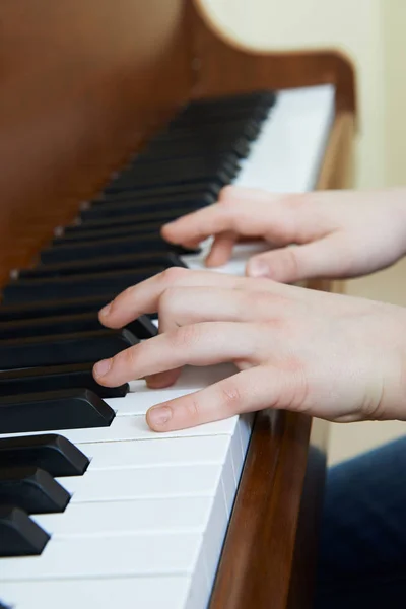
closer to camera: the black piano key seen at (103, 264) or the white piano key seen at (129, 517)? the white piano key
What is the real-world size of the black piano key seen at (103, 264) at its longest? about 0.081 meters
